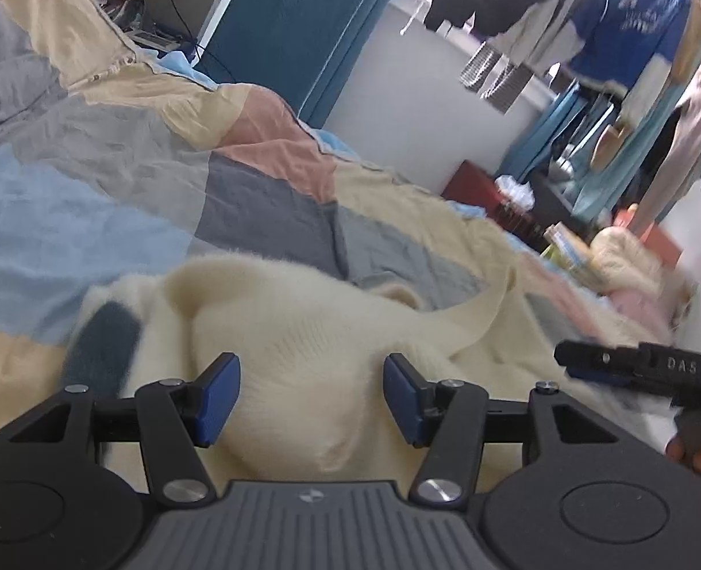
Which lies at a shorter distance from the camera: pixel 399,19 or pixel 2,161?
pixel 2,161

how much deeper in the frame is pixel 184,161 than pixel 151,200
0.073 metres

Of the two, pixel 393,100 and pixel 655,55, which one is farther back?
pixel 393,100

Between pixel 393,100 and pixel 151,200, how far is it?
1.947 metres

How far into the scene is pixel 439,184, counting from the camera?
2.366 metres

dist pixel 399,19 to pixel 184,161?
1.807 metres

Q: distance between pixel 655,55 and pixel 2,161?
1.602 metres

